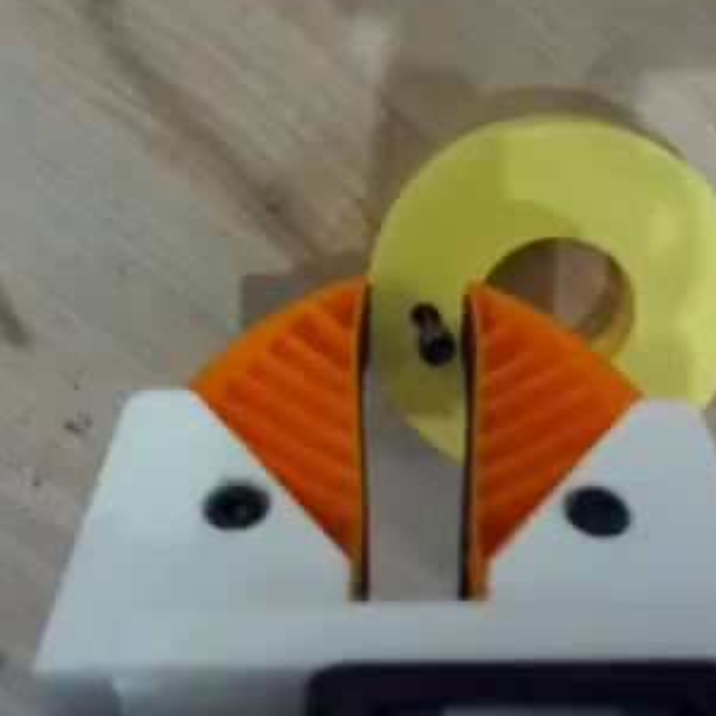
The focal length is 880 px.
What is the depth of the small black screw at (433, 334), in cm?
19.1
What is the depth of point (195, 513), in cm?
13.5
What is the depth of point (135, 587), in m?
0.121
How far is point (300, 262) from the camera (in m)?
0.220
